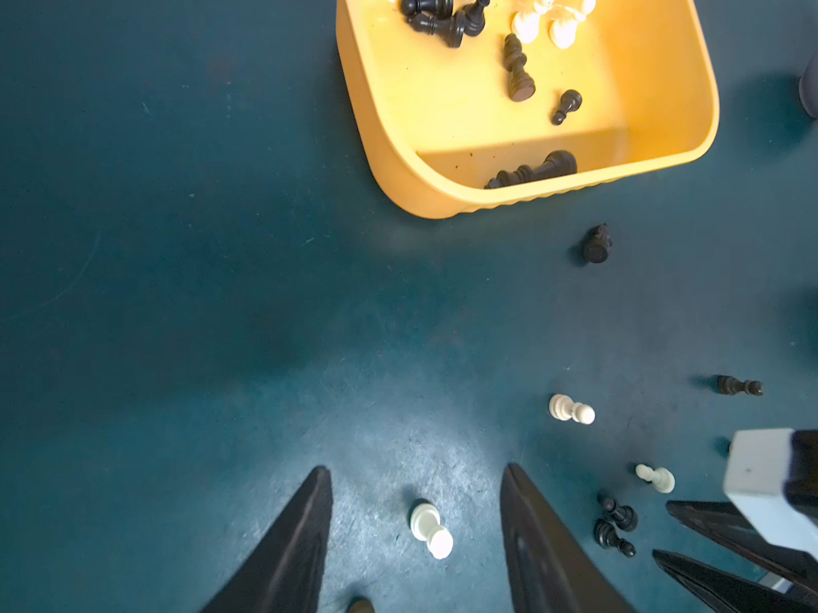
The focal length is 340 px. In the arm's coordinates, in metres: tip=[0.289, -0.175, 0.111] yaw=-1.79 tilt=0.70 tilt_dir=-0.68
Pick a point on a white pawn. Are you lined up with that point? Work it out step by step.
White pawn: pixel (424, 522)
Spot straight below the gripper: (350, 424)
Gap right in the picture ~ 0.040 m
Gap up in the picture ~ -0.050 m
Picture right, in the arm's axes = (cos(yaw), sin(yaw)) = (cos(-1.79), sin(-1.79)) = (-0.217, -0.976)
Picture up, in the arm's axes = (-sin(yaw), cos(yaw)) = (0.976, -0.217)
Move = gap right * picture right + gap up * picture up = 0.040 * (-0.217, -0.976) + (-0.050) * (0.976, -0.217) = (-0.057, -0.028) m
Goal = tip + move = (0.289, -0.175) + (-0.057, -0.028) = (0.232, -0.203) m
Distance to move = sqrt((-0.057)**2 + (-0.028)**2) = 0.064 m
Lined up (within 0.02 m)? 0.064 >= 0.02, so no
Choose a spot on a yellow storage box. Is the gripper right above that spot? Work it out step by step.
Yellow storage box: pixel (444, 128)
Spot straight below the gripper: (350, 424)
Gap right in the picture ~ 0.056 m
Gap up in the picture ~ 0.171 m
Picture right, in the arm's axes = (cos(yaw), sin(yaw)) = (cos(-1.79), sin(-1.79)) = (-0.217, -0.976)
Picture up, in the arm's axes = (-sin(yaw), cos(yaw)) = (0.976, -0.217)
Move = gap right * picture right + gap up * picture up = 0.056 * (-0.217, -0.976) + 0.171 * (0.976, -0.217) = (0.155, -0.092) m
Goal = tip + move = (0.289, -0.175) + (0.155, -0.092) = (0.444, -0.267) m
Distance to move = sqrt(0.155**2 + (-0.092)**2) = 0.180 m
Lined up (within 0.02 m)? 0.180 >= 0.02, so no
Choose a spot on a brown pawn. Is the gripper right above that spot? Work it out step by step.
Brown pawn: pixel (522, 84)
Spot straight below the gripper: (350, 424)
Gap right in the picture ~ 0.110 m
Gap up in the picture ~ 0.206 m
Picture right, in the arm's axes = (cos(yaw), sin(yaw)) = (cos(-1.79), sin(-1.79)) = (-0.217, -0.976)
Picture up, in the arm's axes = (-sin(yaw), cos(yaw)) = (0.976, -0.217)
Move = gap right * picture right + gap up * picture up = 0.110 * (-0.217, -0.976) + 0.206 * (0.976, -0.217) = (0.177, -0.152) m
Goal = tip + move = (0.289, -0.175) + (0.177, -0.152) = (0.466, -0.327) m
Distance to move = sqrt(0.177**2 + (-0.152)**2) = 0.233 m
Lined up (within 0.02 m)? 0.233 >= 0.02, so no
